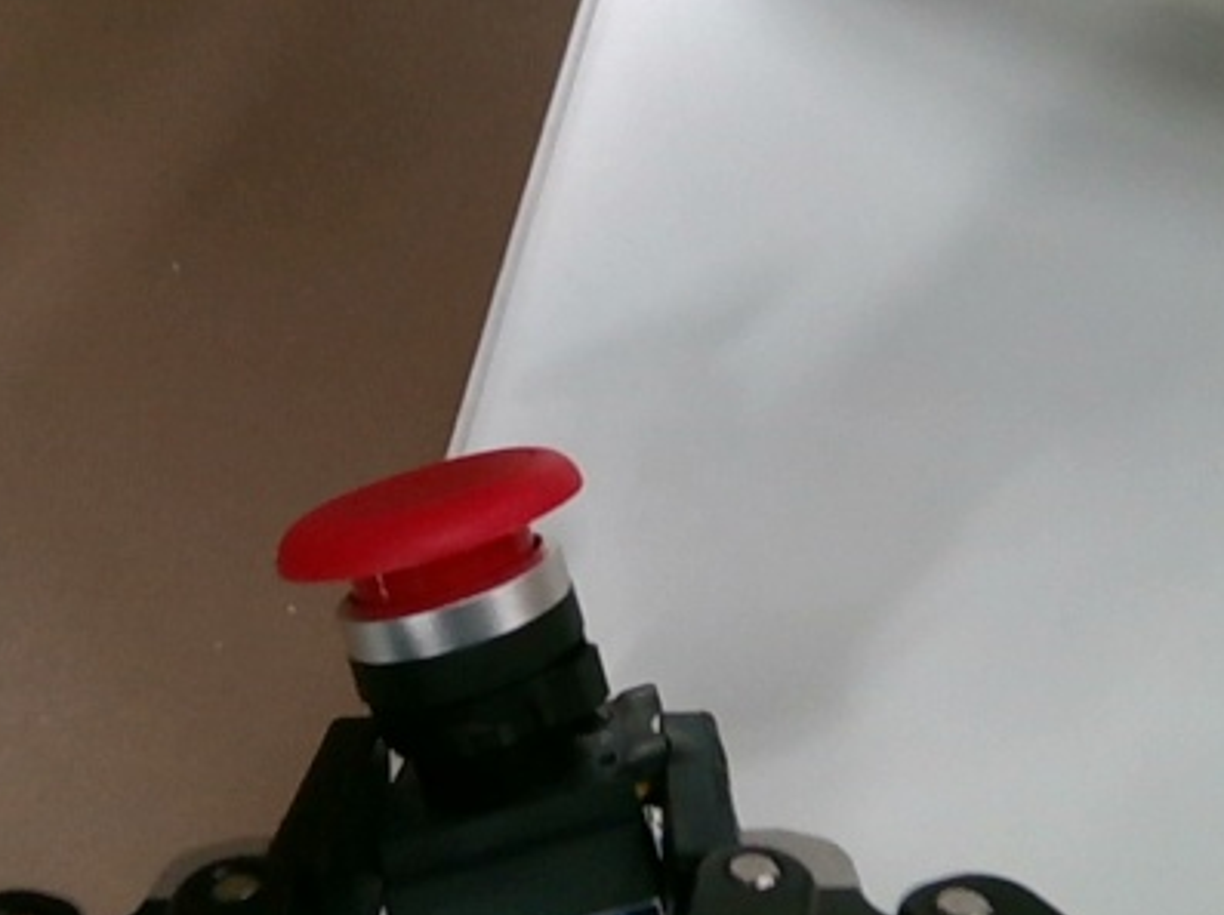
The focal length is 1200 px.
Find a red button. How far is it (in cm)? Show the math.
Position in the image: (430, 537)
Edge pixels: (296, 582), (577, 488)
Span in pixels = √((577 − 296)² + (582 − 488)²) = 296 px
Real span ≈ 3.6 cm
Depth = focal length × real span / span in pixels = 1200 × 3.6 / 296 = 14.6 cm
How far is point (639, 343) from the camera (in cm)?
21.9
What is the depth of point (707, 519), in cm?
22.5
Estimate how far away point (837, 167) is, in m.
0.219
